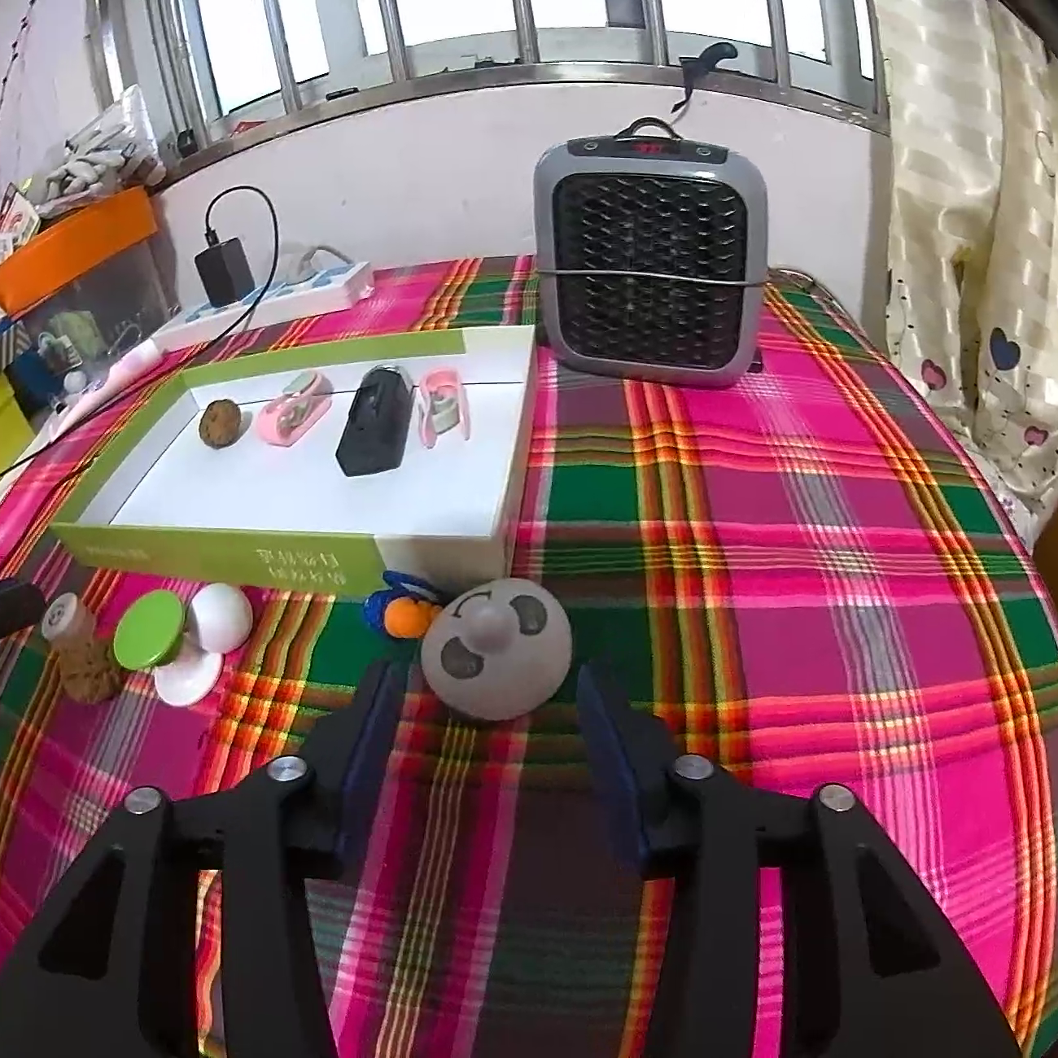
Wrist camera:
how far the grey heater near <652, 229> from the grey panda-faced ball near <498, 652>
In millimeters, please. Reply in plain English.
Straight-line distance, the grey heater near <652, 229> to the grey panda-faced ball near <498, 652>: 195 millimeters.
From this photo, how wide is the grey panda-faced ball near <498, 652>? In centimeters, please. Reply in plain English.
The grey panda-faced ball near <498, 652> has a width of 4.4 centimeters.
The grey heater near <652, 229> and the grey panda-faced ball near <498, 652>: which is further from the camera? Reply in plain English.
Comparing the grey panda-faced ball near <498, 652> and the grey heater near <652, 229>, the more distant object is the grey heater.
